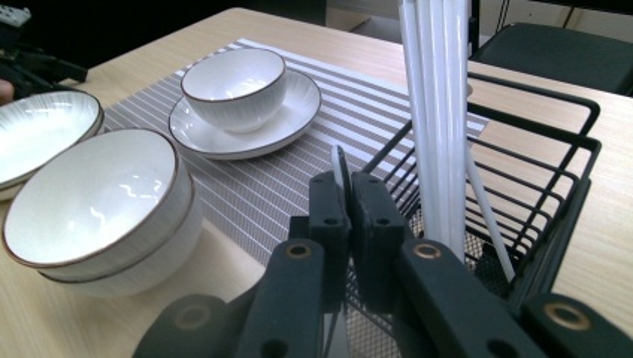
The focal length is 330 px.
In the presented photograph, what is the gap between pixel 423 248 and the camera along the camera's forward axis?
7.2 centimetres

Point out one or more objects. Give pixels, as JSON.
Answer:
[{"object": "thin white utensil", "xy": [339, 167]}]

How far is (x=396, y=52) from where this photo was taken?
511 mm

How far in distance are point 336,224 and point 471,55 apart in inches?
42.38

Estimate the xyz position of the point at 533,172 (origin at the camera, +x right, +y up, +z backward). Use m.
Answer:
(0.212, 0.005, -0.313)

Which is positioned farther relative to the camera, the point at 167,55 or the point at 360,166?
the point at 167,55

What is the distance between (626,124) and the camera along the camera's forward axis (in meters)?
0.349

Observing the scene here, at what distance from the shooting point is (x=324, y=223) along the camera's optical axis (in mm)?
79

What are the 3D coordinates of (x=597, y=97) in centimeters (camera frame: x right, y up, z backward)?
(33.9, 9.6, -38.7)

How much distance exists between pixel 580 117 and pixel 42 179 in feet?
1.711

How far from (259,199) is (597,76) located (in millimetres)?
945

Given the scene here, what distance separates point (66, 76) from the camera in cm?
52.9

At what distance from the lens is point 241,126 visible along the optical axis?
0.346 m

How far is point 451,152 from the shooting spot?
0.555 feet

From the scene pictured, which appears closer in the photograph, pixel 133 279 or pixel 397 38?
pixel 133 279

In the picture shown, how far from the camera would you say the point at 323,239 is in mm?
77

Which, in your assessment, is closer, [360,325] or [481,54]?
[360,325]

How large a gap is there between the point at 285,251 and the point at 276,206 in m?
0.244
